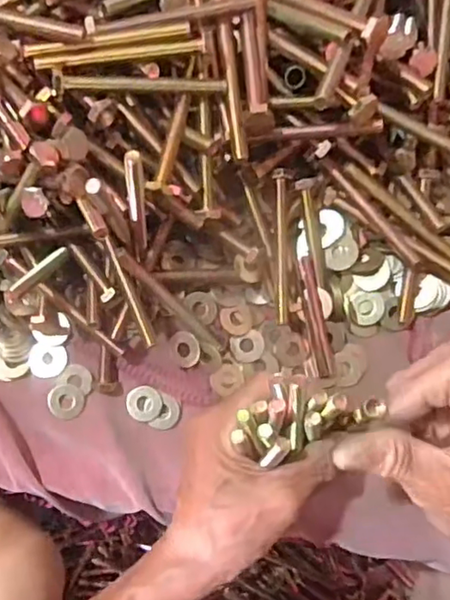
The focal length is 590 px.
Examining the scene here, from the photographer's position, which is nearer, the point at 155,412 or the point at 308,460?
the point at 308,460

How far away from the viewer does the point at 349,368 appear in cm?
43.5

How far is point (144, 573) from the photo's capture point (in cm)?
32.3

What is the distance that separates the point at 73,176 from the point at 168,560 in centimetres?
22.7

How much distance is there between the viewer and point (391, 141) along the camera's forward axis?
47.6 cm

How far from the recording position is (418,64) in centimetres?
43.4

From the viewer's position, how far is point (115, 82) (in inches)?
14.79

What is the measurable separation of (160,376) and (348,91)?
20.9 centimetres

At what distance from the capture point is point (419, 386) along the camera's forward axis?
31.3 cm

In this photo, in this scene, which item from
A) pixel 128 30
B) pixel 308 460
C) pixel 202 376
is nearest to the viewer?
pixel 308 460

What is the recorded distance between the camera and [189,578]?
1.045 feet

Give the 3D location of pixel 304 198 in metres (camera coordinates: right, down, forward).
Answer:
(0.051, -0.066, 0.434)

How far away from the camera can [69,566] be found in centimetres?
71.7

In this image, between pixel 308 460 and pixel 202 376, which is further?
pixel 202 376

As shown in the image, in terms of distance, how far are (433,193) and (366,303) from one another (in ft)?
0.324

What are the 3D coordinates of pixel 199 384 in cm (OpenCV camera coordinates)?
(-1.8, 6.0, 41.4)

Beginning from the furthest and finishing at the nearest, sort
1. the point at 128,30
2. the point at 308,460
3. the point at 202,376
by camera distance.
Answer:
the point at 202,376 > the point at 128,30 > the point at 308,460

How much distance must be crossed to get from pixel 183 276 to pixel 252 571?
1.464 feet

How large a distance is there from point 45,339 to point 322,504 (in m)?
0.226

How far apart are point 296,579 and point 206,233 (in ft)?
1.492

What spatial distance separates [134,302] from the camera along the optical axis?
380 mm

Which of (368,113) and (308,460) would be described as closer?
(308,460)

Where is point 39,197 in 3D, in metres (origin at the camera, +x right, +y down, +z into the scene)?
(-0.111, -0.059, 0.355)
